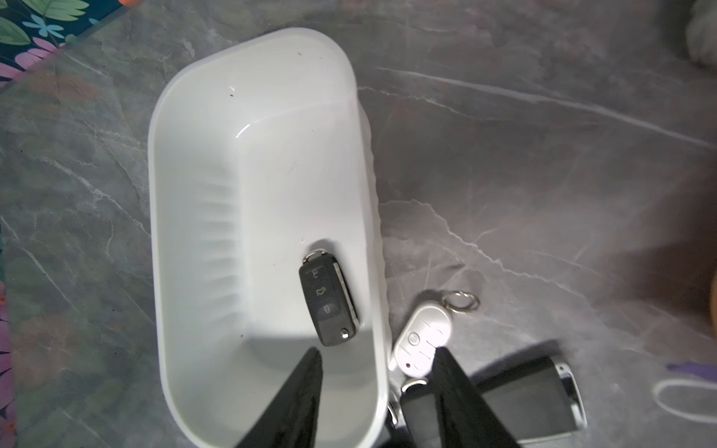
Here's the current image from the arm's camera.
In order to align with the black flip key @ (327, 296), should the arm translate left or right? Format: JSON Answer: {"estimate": "left"}
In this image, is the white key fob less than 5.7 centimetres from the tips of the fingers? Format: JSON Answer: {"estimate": false}
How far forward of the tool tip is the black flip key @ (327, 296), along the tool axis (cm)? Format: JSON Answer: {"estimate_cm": 8.2}
